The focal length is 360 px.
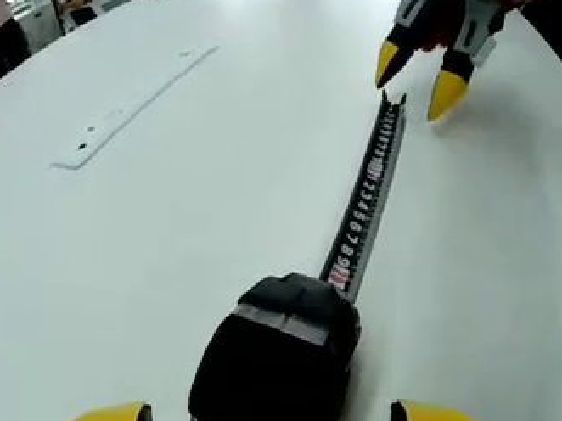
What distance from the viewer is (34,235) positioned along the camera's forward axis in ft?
0.859

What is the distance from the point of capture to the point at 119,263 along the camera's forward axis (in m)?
0.234

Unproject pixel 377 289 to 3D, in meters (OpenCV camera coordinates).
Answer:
(0.058, 0.047, 0.206)

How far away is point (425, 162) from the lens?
0.283 meters

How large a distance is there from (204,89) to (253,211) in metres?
0.215

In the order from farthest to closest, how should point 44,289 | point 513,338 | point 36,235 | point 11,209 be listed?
point 11,209 → point 36,235 → point 44,289 → point 513,338

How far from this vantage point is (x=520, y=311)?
0.600 feet

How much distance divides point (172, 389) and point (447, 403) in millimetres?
148

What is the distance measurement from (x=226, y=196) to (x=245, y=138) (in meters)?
0.076

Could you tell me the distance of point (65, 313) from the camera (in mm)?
208

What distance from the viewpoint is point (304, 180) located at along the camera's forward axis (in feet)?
0.904

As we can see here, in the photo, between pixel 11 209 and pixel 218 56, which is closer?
pixel 11 209

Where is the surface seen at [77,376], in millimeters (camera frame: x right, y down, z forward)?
(-125, 99, 176)

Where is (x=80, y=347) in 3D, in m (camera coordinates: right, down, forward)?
(-0.127, 0.084, 0.190)

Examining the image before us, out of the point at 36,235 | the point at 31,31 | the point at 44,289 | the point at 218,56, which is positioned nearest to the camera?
the point at 44,289

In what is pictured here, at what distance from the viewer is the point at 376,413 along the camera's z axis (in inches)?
6.13

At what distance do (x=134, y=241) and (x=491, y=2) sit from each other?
358 millimetres

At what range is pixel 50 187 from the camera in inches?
12.01

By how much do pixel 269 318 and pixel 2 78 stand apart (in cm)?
94.9

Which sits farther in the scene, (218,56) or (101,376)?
(218,56)

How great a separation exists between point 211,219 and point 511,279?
214mm

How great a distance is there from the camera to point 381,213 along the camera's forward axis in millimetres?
246

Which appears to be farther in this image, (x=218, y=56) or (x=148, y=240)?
(x=218, y=56)
